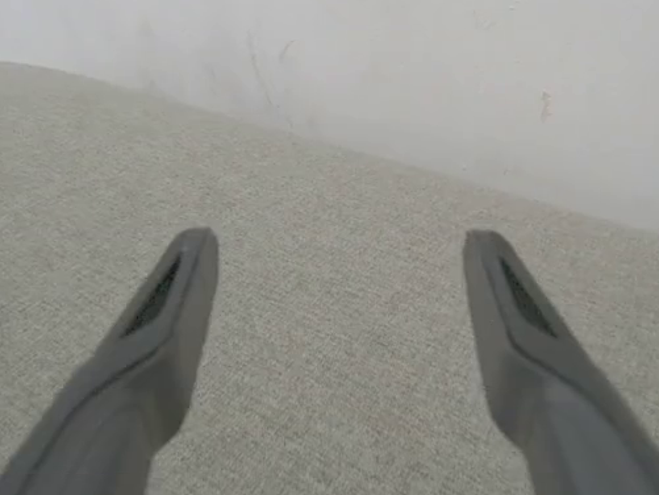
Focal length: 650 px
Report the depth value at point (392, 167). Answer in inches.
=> 14.6
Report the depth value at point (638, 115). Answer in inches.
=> 15.5
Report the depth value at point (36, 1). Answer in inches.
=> 28.4
